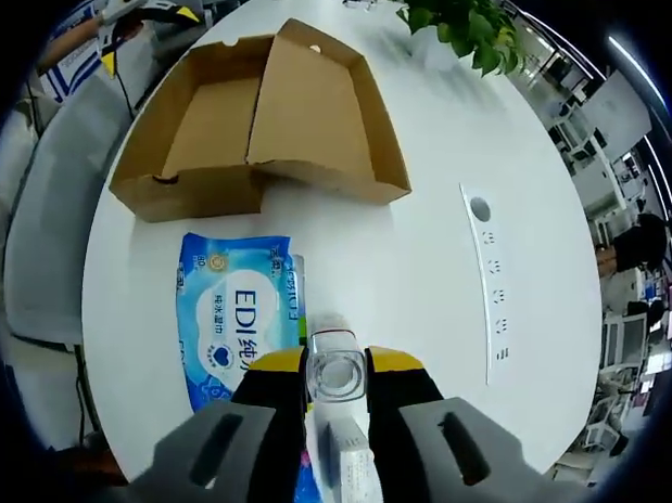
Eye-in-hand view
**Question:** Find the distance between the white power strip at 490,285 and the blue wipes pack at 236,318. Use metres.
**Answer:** 0.300

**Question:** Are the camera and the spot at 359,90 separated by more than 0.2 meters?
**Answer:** Yep

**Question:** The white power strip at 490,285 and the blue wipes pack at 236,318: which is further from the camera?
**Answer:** white power strip

